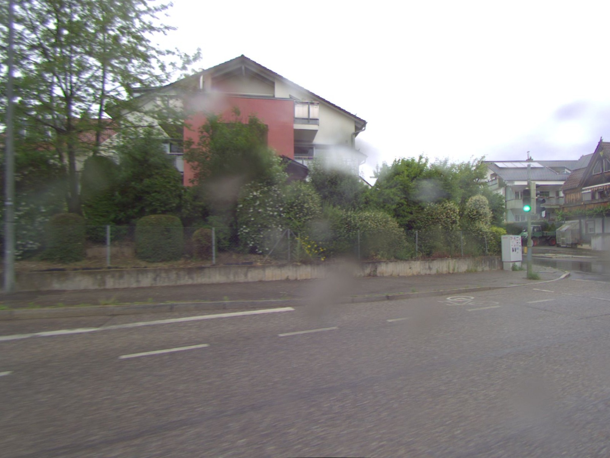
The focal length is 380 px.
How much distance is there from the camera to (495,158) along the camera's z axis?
51.0 m

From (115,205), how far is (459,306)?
921 cm

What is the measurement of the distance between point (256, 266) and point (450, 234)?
325 inches

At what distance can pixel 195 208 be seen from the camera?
37.9ft

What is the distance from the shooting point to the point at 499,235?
15685 mm

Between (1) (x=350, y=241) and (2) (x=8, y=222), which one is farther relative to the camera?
(1) (x=350, y=241)

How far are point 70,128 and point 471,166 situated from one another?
16.5 m

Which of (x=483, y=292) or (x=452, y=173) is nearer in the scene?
(x=483, y=292)

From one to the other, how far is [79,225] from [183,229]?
113 inches

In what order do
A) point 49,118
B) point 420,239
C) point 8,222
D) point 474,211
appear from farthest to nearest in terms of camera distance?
1. point 474,211
2. point 420,239
3. point 49,118
4. point 8,222

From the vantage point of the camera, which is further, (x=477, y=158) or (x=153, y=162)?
(x=477, y=158)

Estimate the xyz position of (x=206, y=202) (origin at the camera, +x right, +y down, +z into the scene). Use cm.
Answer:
(-298, -78, 1172)

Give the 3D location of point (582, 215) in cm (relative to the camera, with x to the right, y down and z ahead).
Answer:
(2627, -127, 3373)

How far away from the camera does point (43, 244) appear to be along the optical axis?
30.9 ft

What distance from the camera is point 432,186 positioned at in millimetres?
14746

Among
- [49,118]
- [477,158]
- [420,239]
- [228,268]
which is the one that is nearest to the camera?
[228,268]

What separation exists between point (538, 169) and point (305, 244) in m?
46.8

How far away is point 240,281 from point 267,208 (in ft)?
7.43

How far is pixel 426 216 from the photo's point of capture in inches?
555

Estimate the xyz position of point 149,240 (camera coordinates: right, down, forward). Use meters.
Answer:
(-4.07, 0.28, 10.23)

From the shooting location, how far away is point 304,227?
12064mm

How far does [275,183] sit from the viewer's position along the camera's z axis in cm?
1161

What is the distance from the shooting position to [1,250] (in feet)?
30.6
